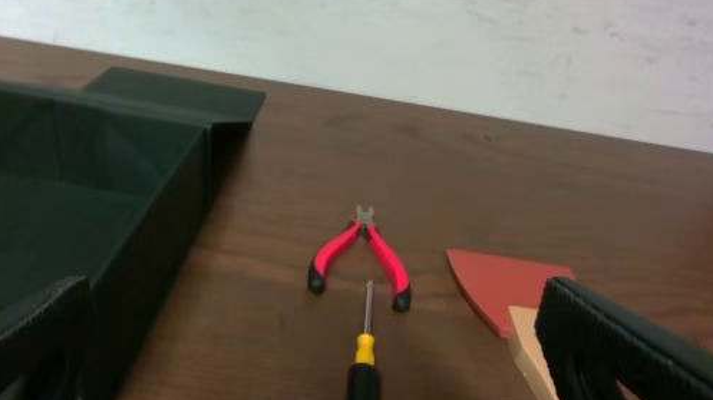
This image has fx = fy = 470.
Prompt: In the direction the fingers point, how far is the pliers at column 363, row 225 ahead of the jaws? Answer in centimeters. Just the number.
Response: 24.4

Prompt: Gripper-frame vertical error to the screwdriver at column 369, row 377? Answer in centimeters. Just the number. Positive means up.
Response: -14.7

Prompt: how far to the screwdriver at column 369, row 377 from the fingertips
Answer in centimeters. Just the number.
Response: 18.3

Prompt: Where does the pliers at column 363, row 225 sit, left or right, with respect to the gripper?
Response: right

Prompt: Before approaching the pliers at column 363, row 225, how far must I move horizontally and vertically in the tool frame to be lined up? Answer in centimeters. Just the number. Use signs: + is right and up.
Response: 3.9, -14.4

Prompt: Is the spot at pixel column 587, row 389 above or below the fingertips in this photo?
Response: below

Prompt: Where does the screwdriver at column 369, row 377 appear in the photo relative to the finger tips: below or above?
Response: below

